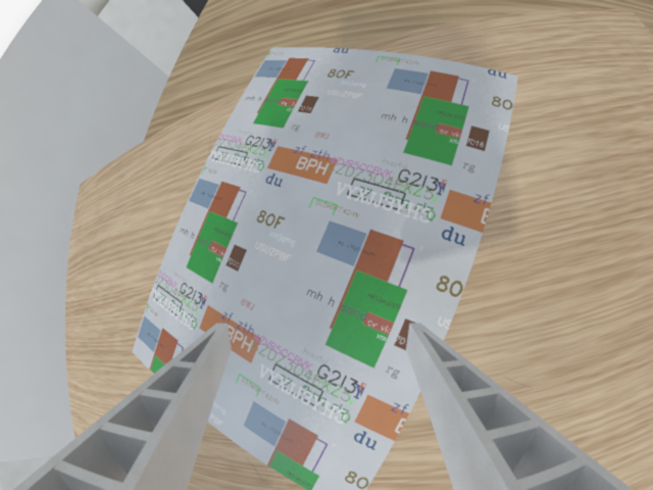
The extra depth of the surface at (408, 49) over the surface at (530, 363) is 2.7 inches.
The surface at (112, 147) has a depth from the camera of 20.8 inches.
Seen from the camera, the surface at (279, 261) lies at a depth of 7.8 inches.
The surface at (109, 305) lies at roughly 9.9 inches from the camera.
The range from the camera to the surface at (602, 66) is 5.8 inches.
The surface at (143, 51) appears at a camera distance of 71.5 inches.
